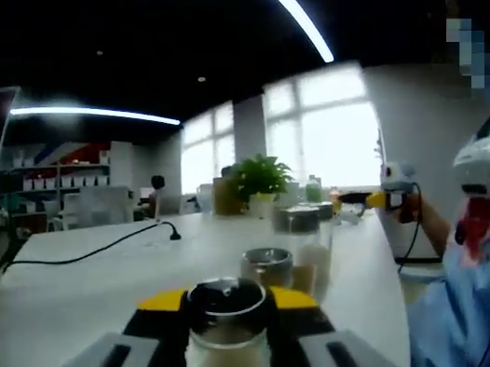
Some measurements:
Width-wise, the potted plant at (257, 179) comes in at 30.3 cm.
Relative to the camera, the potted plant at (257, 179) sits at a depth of 109.5 cm.
